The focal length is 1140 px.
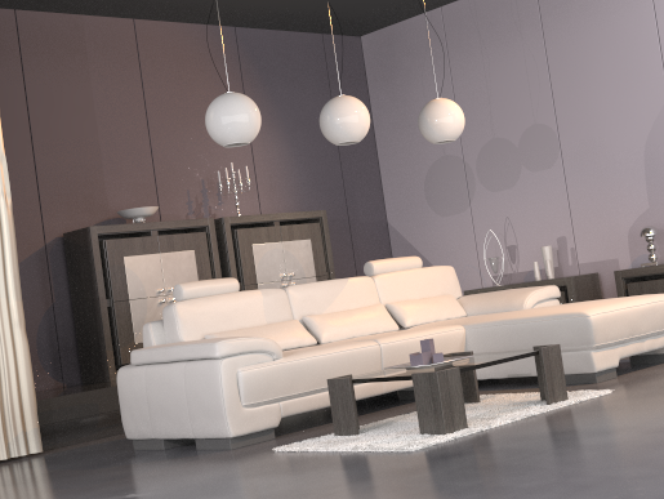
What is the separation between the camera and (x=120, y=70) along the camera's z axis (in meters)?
8.70

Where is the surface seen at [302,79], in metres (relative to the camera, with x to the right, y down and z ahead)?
(-0.26, -1.49, 9.98)

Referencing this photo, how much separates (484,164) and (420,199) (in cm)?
78

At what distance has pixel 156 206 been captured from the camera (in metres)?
8.36

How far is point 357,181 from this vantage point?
10291mm

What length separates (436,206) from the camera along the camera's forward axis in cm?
1003

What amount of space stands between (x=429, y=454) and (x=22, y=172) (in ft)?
15.1

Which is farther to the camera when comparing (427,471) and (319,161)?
(319,161)

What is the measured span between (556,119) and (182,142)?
117 inches

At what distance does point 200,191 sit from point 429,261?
225cm

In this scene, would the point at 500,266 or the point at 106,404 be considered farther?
the point at 500,266

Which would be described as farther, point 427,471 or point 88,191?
point 88,191

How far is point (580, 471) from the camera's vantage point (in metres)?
3.65

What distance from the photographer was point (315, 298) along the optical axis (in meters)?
6.87

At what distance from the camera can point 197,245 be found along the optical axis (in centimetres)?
848

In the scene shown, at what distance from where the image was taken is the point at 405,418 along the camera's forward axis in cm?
566

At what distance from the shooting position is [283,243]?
29.7 ft

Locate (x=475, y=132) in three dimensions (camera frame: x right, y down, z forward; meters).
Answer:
(1.21, -0.99, 9.65)

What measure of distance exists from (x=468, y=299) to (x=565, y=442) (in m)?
3.36

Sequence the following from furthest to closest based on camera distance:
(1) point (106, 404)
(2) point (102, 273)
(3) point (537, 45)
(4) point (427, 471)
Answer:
(3) point (537, 45) > (2) point (102, 273) > (1) point (106, 404) > (4) point (427, 471)

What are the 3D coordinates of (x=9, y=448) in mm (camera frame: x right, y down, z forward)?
(-1821, 1122, 6505)

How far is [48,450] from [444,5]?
517 centimetres

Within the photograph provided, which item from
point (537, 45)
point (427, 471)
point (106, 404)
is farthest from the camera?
point (537, 45)
